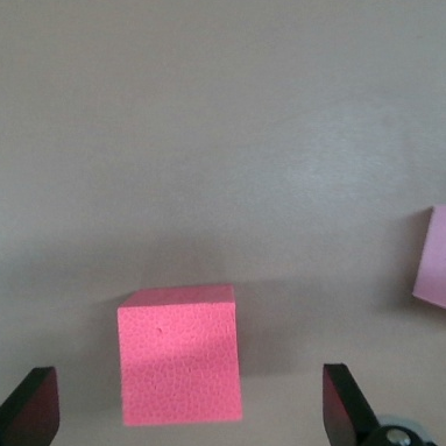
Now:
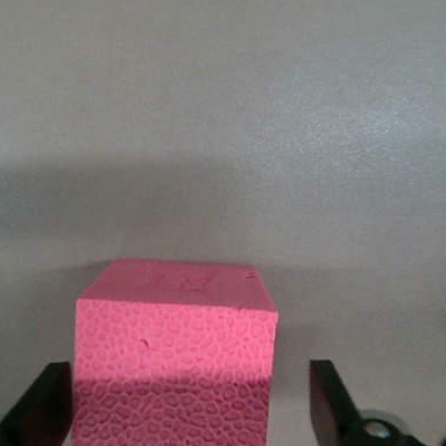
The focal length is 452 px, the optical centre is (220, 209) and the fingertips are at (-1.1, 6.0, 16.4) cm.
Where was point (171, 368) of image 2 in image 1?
[176, 344]
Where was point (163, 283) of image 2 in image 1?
[169, 297]
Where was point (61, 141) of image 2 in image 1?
[95, 217]
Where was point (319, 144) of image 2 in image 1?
[264, 197]
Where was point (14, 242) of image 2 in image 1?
[71, 286]
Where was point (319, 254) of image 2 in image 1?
[274, 270]
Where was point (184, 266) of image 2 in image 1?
[183, 288]
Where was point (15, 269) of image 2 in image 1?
[73, 304]
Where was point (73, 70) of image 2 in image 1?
[99, 169]
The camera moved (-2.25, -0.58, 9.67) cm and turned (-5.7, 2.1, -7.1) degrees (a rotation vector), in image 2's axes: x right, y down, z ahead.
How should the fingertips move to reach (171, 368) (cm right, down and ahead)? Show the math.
In image 1: (176, 344)
Lens distortion: small
With the camera's turn undone = (176, 344) rotated by (5.7, -2.1, 7.1) degrees = (147, 290)
Disparity in y = 290 - 368 = -78 px
Pixels from centre = 290 - 209 = 81 px
Depth = (focal length * move down - pixels from centre * move ahead) / disparity = (452 * (-0.58) - 81 * 9.67) / (-78) = (-262.16 - 783.27) / (-78) = -1045.43 / (-78) = 13.4 cm
Right of the camera = (x - centre x) * depth / focal length = (171 - 220) * 13.4 / 452 = -1.5 cm
Down from the camera = (y - centre y) * depth / focal length = (368 - 209) * 13.4 / 452 = 4.7 cm
From the fingertips = (right, down, depth) - fingertips = (-1.5, 4.7, 13.4) - (-1.1, 6.0, 16.4) = (-0.4, -1.3, -3.0) cm
Between the fingers? maybe
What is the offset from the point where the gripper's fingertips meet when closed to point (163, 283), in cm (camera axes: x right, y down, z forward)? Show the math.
In image 1: (169, 297)
Lens distortion: small
With the camera's turn undone = (169, 297) rotated by (5.7, -2.1, 7.1) degrees = (145, 244)
Disparity in y = 244 - 283 = -39 px
Pixels from centre = 244 - 209 = 35 px
Depth = (focal length * move down - pixels from centre * move ahead) / disparity = (452 * (-0.58) - 35 * 9.67) / (-39) = (-262.16 - 338.45) / (-39) = -600.61 / (-39) = 15.4 cm
Right of the camera = (x - centre x) * depth / focal length = (163 - 220) * 15.4 / 452 = -1.9 cm
Down from the camera = (y - centre y) * depth / focal length = (283 - 209) * 15.4 / 452 = 2.5 cm
From the fingertips = (right, down, depth) - fingertips = (-1.9, 2.5, 15.4) - (-1.1, 6.0, 16.4) = (-0.8, -3.5, -1.0) cm
Between the fingers? no
